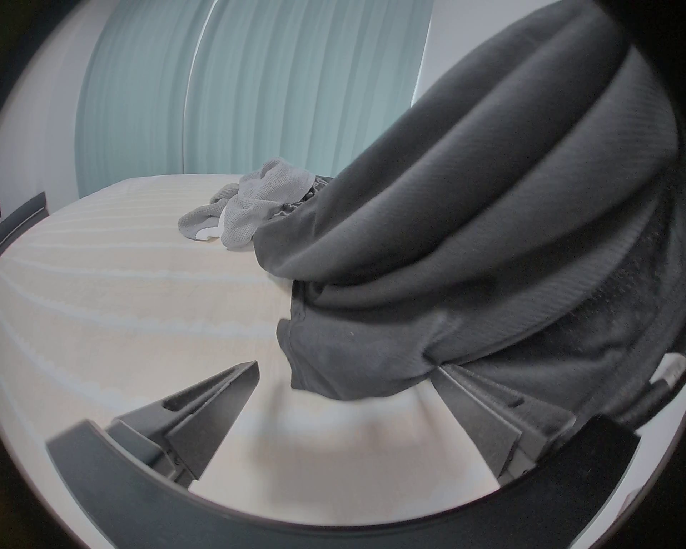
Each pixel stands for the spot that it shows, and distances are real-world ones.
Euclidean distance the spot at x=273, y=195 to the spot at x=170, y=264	18.3 cm
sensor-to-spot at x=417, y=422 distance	10.6 cm
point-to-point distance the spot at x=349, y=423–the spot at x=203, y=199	61.6 cm
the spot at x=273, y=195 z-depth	27.5 cm
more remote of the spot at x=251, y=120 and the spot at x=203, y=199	the spot at x=251, y=120
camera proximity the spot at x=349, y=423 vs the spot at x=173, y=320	the spot at x=349, y=423
